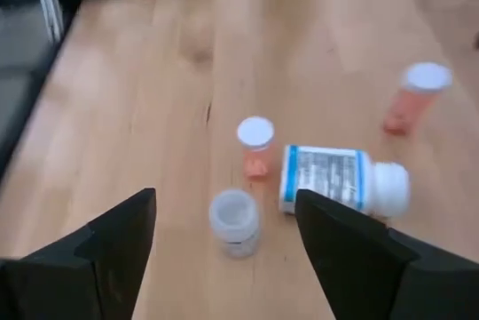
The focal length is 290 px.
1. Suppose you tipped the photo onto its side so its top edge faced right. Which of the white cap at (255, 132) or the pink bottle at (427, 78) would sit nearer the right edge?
the pink bottle
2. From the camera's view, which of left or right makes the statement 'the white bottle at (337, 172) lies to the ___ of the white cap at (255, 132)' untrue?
left
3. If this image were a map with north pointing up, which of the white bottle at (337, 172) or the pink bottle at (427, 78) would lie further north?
the pink bottle
